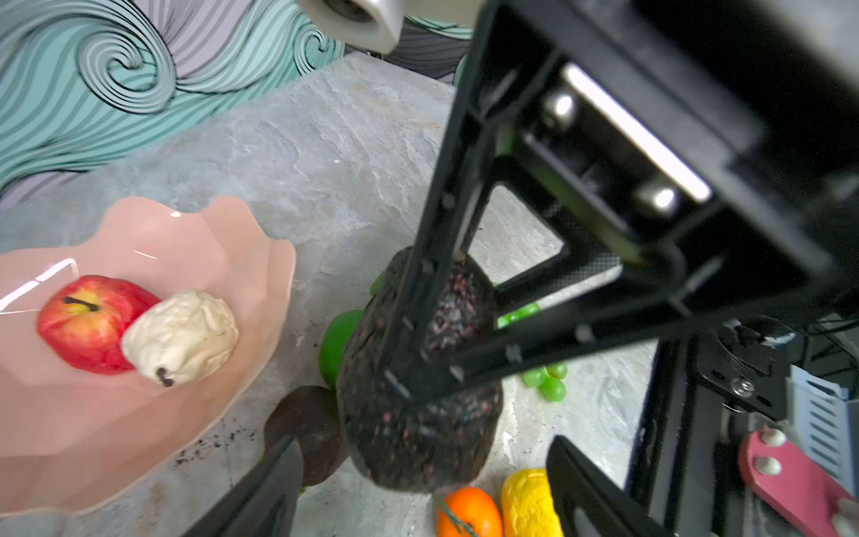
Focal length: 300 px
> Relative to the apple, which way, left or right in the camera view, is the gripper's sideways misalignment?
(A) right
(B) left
A
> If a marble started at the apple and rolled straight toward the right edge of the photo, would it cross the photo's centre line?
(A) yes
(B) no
A
